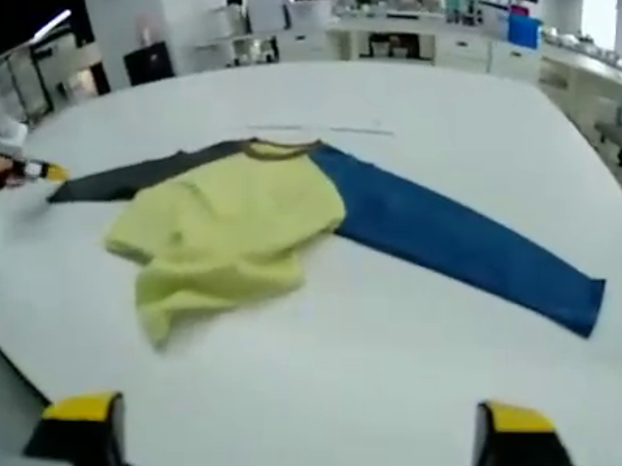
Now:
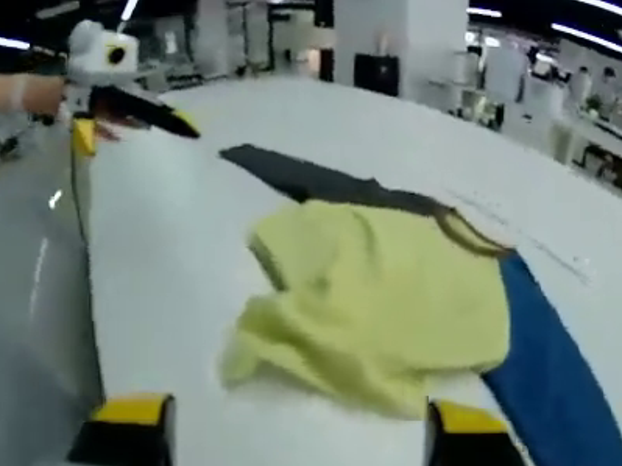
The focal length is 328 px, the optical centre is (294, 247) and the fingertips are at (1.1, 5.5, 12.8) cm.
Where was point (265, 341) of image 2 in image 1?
[162, 298]
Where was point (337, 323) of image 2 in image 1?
[204, 254]
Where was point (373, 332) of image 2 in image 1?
[233, 245]
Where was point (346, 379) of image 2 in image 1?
[236, 286]
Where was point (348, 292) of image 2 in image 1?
[198, 231]
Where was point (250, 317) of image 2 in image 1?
[142, 291]
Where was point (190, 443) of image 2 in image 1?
[144, 413]
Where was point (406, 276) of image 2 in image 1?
[238, 201]
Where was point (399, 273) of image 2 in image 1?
[232, 202]
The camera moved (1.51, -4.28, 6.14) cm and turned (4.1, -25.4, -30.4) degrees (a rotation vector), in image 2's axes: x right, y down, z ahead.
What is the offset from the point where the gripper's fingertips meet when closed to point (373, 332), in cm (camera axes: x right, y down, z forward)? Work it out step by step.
Match in image 1: (233, 245)
Lens distortion: too large to triangulate
Depth ≈ 27.4 cm
Right of the camera ≈ 6.9 cm
Down from the camera ≈ 7.4 cm
Offset = (right, down, depth) - fingertips = (6.9, 7.4, 27.4) - (1.1, 5.5, 12.8) = (5.8, 1.9, 14.6) cm
Is that point where the fingertips would close? no
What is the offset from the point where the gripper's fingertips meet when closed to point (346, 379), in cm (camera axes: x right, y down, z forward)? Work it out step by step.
Match in image 1: (236, 286)
Lens distortion: too large to triangulate
Depth ≈ 23.5 cm
Right of the camera ≈ 4.0 cm
Down from the camera ≈ 10.1 cm
Offset = (right, down, depth) - fingertips = (4.0, 10.1, 23.5) - (1.1, 5.5, 12.8) = (2.9, 4.6, 10.7) cm
Is that point where the fingertips would close? no
